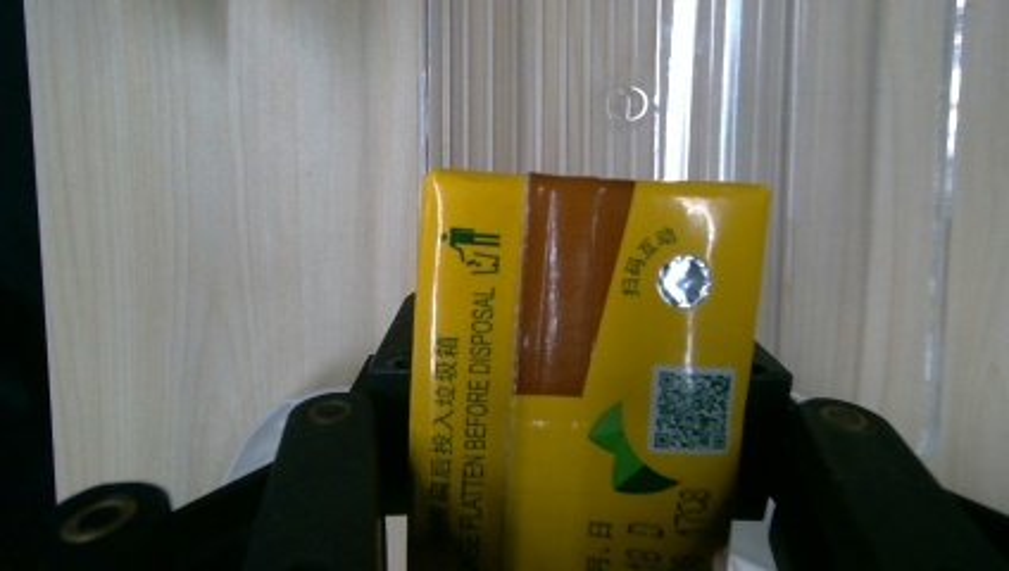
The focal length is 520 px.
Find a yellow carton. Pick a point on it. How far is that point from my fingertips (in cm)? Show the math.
Where the fingertips would meet: at (544, 325), depth ≈ 11.2 cm
Yellow carton: at (591, 279), depth ≈ 6.7 cm
Forward = object depth - fingertip depth = 6.7 - 11.2 = -4.5 cm
Right of the fingertips ≈ 0.3 cm
Down from the fingertips ≈ -0.9 cm
Straight-line distance = √(forward² + right² + down²) = √((-4.5)² + 0.3² + (-0.9)²) = 4.6 cm
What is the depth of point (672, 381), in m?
0.069
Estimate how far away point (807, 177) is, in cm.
21.9
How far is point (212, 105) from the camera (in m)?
0.211
